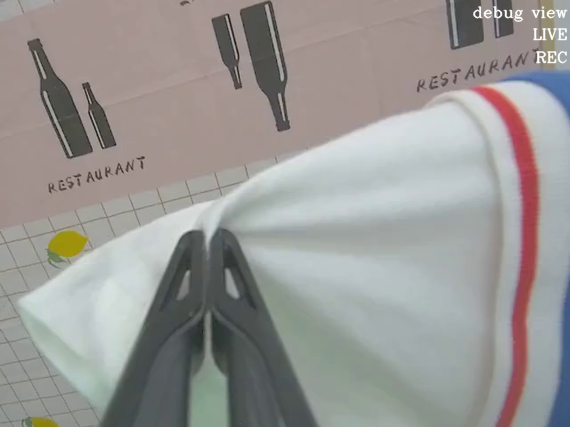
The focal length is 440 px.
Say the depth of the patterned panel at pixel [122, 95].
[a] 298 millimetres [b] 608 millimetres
[b] 608 millimetres
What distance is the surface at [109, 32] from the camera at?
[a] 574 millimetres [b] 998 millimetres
[a] 574 millimetres
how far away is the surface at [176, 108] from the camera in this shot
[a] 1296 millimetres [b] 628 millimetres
[b] 628 millimetres
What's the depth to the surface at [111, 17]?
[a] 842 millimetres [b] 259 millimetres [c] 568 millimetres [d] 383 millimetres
[c] 568 millimetres
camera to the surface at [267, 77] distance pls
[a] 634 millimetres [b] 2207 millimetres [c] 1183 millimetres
[a] 634 millimetres
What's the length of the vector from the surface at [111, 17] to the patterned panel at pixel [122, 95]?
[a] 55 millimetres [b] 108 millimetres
[b] 108 millimetres
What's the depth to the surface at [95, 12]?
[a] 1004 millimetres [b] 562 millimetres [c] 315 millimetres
[b] 562 millimetres
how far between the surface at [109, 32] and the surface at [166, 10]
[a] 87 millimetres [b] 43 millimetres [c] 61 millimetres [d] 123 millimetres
[a] 87 millimetres
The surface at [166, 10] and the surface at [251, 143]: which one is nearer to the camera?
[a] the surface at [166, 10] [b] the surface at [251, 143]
[a] the surface at [166, 10]
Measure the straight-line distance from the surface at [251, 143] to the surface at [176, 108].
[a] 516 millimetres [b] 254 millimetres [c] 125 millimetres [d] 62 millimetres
[c] 125 millimetres
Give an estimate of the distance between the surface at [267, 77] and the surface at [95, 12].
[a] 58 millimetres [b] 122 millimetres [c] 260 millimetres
[c] 260 millimetres
